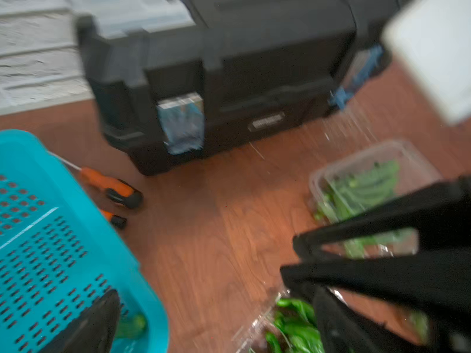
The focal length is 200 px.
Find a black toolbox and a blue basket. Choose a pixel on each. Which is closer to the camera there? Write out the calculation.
Black toolbox: pixel (263, 58), depth ≈ 20.0 cm
Blue basket: pixel (35, 255), depth ≈ 25.1 cm
Comparison: 20.0 < 25.1
Answer: black toolbox
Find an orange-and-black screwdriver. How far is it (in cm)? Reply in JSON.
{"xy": [118, 190], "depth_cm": 26.4}
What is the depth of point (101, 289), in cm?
24.2
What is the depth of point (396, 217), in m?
0.099
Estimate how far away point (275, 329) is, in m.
0.240
